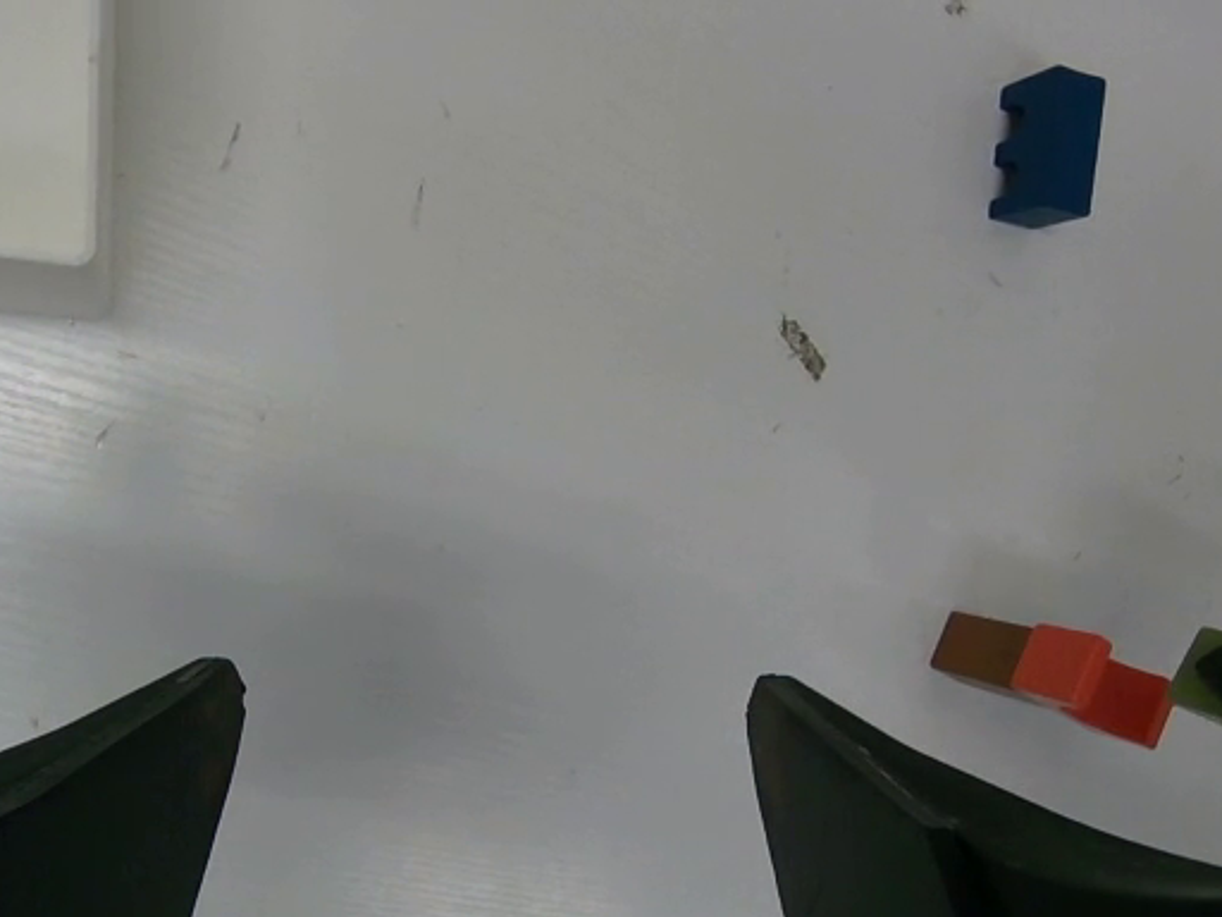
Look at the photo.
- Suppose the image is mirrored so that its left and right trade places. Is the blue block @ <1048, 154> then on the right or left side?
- Left.
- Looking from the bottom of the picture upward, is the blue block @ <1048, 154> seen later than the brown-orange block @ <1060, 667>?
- Yes.
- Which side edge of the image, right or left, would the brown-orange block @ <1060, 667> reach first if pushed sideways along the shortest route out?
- Right.
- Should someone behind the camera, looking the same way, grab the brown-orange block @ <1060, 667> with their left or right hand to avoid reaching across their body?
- Right.
